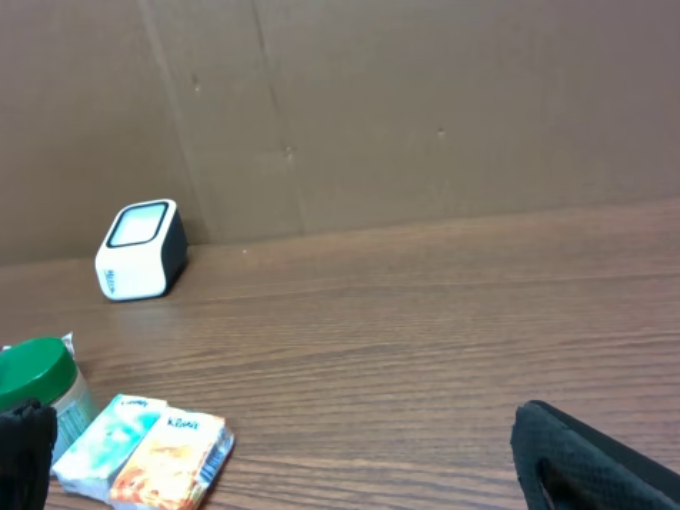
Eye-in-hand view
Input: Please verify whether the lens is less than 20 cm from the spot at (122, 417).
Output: No
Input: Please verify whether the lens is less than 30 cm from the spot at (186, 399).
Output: No
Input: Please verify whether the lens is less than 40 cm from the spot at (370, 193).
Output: No
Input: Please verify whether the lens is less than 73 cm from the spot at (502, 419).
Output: Yes
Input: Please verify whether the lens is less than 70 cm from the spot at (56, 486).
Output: Yes
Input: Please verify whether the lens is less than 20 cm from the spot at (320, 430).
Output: No
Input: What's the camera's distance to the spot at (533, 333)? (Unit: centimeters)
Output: Around 39 cm
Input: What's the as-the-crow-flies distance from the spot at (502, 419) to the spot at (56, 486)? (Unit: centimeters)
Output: Around 32 cm
